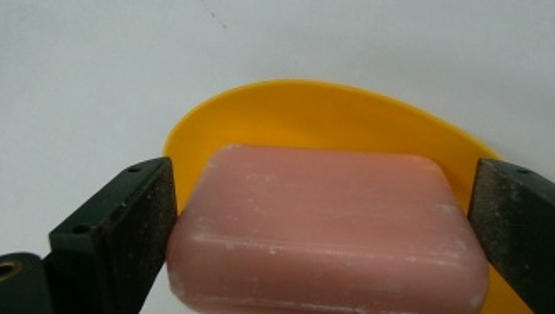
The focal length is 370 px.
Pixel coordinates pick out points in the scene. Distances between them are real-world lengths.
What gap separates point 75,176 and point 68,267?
0.171 m

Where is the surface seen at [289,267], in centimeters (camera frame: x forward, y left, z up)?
(7.9, -0.3, -2.4)

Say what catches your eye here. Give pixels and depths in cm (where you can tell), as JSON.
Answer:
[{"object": "pink soap", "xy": [326, 235]}, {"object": "orange dish", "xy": [314, 108], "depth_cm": 12.4}]

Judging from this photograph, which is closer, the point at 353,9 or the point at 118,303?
the point at 118,303

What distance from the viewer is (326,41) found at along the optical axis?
0.193 meters

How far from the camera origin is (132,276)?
7.4 centimetres

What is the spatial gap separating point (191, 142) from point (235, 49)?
95 mm

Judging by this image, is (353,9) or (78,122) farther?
(78,122)

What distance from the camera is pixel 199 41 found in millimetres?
219

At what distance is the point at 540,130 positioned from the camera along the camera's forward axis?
0.147 meters

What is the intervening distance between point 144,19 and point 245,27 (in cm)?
7.4

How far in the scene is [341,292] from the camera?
7.8 cm

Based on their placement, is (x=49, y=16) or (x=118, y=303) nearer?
(x=118, y=303)

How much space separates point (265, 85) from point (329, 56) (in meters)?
0.072

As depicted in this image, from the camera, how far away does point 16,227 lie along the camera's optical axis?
0.707 feet

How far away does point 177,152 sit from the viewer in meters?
0.130

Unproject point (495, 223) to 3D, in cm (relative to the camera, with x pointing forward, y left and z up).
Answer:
(8.5, -5.2, -1.6)

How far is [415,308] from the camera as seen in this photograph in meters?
0.077
